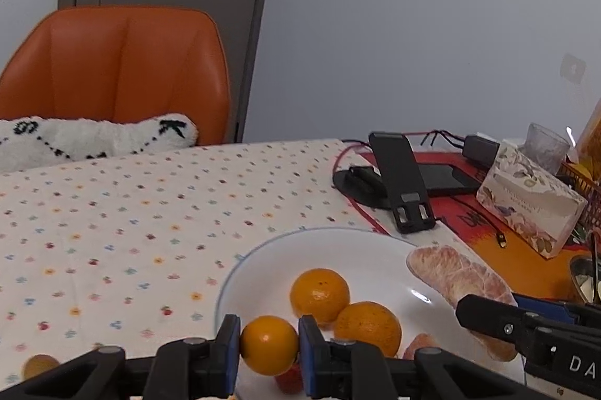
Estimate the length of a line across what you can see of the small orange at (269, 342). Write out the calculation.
Physical size: about 2.3 cm
Endpoints: (269, 315), (269, 376)
Size in pixels = 376 - 315 = 61 px
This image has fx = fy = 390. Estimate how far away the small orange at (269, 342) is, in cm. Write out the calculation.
Distance = focal length * physical size / size in pixels = 390 * 2.3 / 61 = 14.7 cm
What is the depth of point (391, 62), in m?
1.032
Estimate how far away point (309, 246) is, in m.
0.288
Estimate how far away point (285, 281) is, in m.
0.270
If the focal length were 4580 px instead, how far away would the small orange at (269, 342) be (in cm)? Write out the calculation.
Distance = focal length * physical size / size in pixels = 4580 * 2.3 / 61 = 172.7 cm
